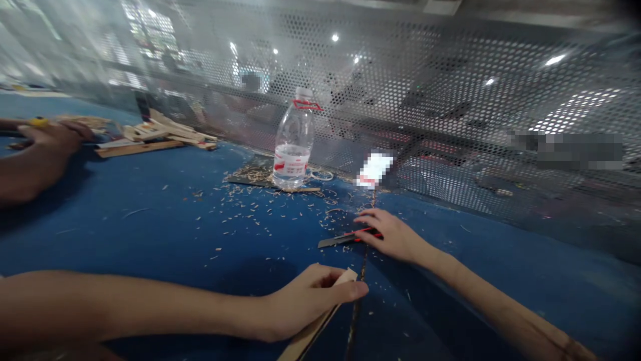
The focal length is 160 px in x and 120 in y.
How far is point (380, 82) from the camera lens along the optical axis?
2.214 meters

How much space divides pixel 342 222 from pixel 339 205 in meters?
0.069

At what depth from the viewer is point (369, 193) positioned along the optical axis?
525 mm

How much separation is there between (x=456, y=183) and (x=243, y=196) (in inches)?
38.80

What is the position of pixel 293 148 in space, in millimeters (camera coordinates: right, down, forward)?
(-69, -129, 447)

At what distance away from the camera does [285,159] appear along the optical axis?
38.1 centimetres

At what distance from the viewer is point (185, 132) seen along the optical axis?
65.5 centimetres

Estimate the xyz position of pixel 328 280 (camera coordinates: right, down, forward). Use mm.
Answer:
(14, 167, 199)

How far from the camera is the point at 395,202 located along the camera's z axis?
50.6 cm

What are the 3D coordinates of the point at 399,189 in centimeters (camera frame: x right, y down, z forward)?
(31.6, 3.6, 60.0)

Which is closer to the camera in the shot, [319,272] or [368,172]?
[319,272]

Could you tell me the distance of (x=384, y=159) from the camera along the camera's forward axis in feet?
1.690

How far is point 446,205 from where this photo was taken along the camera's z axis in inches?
22.38

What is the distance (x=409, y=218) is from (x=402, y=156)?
0.807 feet

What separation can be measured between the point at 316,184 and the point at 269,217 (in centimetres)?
21.1

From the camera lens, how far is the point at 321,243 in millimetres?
316

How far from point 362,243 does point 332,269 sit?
0.143 m

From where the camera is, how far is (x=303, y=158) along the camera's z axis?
399 mm

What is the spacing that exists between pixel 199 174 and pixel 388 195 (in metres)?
0.609
